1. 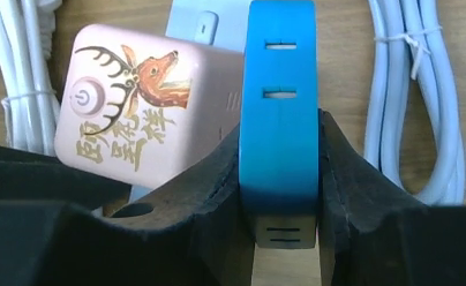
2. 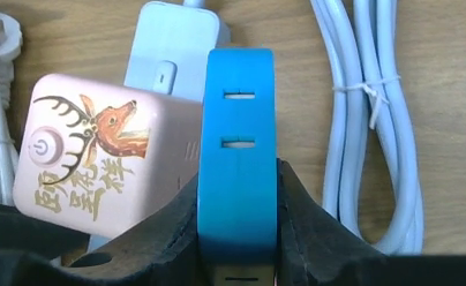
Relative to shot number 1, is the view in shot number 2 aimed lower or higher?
higher

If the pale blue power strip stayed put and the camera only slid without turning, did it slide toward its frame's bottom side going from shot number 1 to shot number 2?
no

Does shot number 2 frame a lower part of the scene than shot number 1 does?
no

